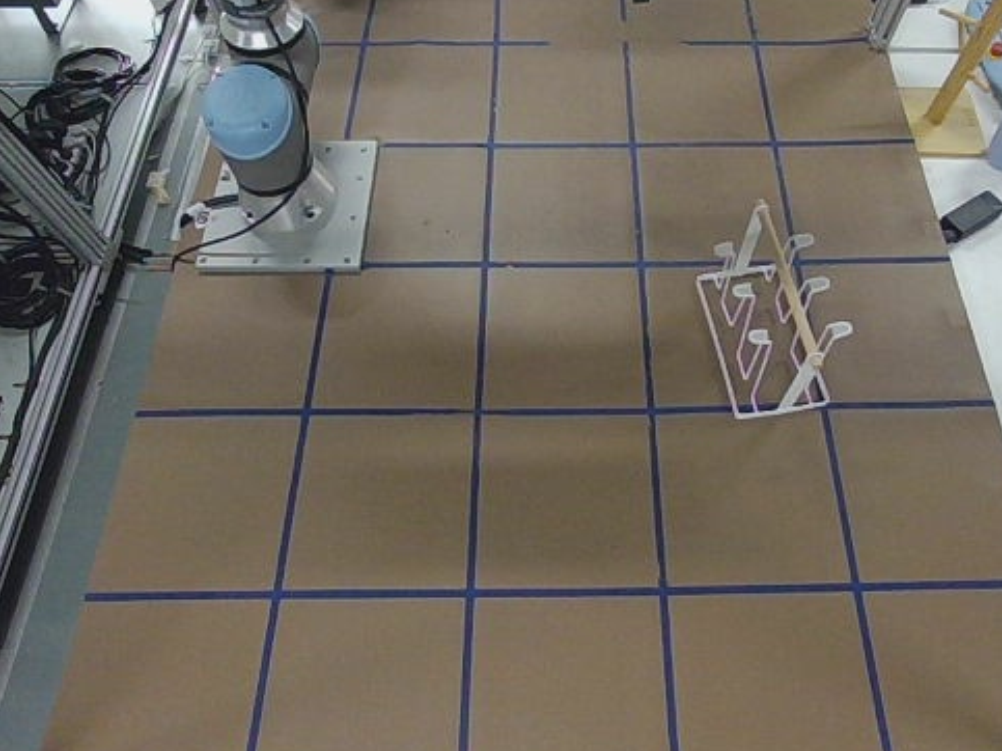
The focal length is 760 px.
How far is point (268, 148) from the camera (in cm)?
104.2
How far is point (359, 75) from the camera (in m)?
1.385
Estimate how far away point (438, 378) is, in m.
1.089
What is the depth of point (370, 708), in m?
0.887
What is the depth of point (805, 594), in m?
0.939
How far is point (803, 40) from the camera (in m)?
1.415
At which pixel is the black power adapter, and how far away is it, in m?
(969, 216), 1.284 m
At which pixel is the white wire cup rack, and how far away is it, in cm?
(758, 299), 114.5 cm
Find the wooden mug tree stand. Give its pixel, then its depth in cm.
(947, 117), 139.1 cm
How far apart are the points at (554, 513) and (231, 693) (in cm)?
43.3
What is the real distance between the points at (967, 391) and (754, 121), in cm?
55.7
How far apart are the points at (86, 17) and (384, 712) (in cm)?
244.9
